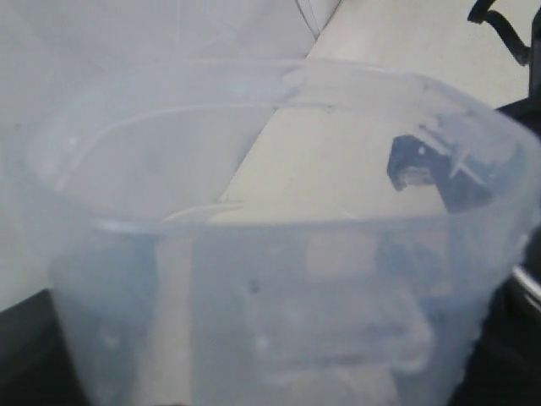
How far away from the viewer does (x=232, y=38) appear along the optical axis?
2.295 feet

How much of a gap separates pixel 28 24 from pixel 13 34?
2.1 cm

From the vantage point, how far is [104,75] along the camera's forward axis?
464 millimetres

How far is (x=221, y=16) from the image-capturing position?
68.2 centimetres

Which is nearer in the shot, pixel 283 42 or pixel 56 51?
pixel 56 51

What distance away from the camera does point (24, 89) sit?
387mm

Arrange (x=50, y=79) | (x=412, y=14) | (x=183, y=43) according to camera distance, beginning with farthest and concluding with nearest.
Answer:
1. (x=412, y=14)
2. (x=183, y=43)
3. (x=50, y=79)

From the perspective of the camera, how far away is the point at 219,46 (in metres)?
0.658

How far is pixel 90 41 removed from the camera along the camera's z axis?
1.507 ft

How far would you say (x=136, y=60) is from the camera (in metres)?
0.511

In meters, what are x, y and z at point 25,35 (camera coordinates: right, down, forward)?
(-0.231, -0.141, 0.400)

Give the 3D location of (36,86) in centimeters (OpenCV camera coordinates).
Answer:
(-21.9, -9.2, 39.7)

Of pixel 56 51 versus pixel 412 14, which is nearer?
pixel 56 51

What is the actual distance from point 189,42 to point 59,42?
0.204 meters

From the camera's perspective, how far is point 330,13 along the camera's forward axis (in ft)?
3.303

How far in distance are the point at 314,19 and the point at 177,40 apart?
1.607 ft

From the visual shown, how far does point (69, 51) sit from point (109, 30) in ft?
0.220

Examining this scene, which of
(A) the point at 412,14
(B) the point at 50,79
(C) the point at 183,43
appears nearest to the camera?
(B) the point at 50,79

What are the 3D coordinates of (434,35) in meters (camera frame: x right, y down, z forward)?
(0.280, -0.252, 0.710)

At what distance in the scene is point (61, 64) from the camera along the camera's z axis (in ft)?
1.387

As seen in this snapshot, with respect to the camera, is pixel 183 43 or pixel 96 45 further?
pixel 183 43

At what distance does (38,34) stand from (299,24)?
625mm

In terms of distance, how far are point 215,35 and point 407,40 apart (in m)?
0.335
